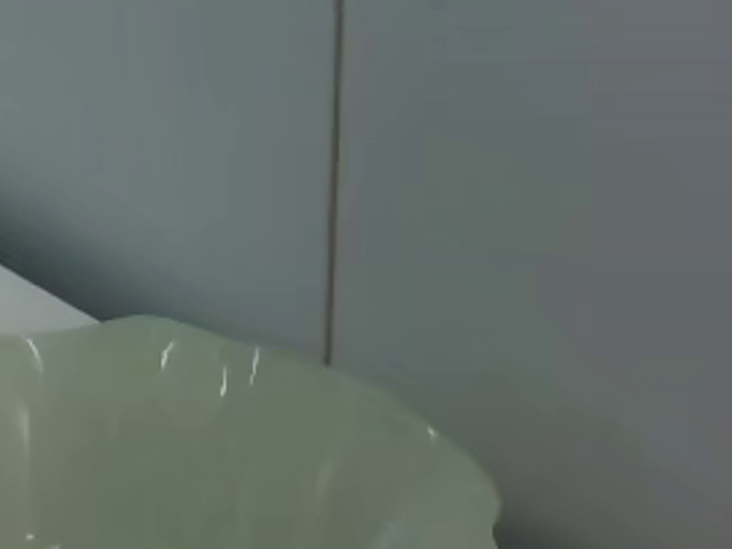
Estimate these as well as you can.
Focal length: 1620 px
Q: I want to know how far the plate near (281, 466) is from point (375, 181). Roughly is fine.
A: roughly 9 cm
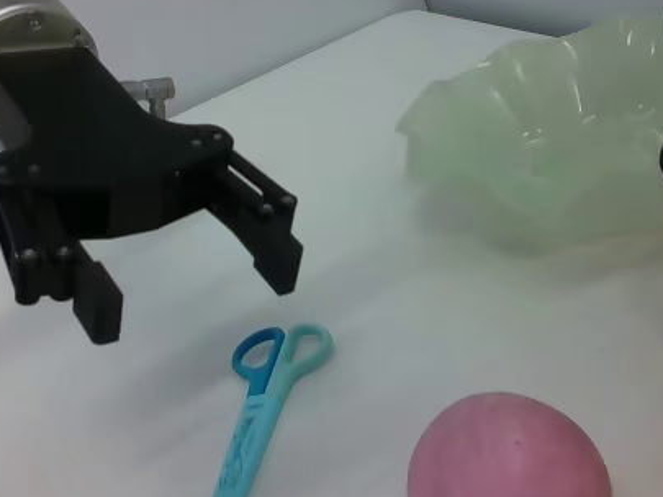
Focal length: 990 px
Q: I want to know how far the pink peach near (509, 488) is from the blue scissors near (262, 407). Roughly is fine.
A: roughly 18 cm
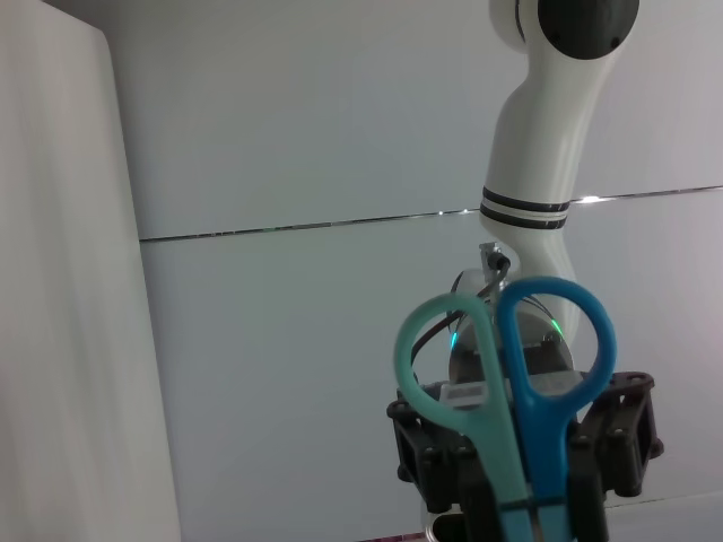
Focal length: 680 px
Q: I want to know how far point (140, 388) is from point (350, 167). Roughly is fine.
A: roughly 32 cm
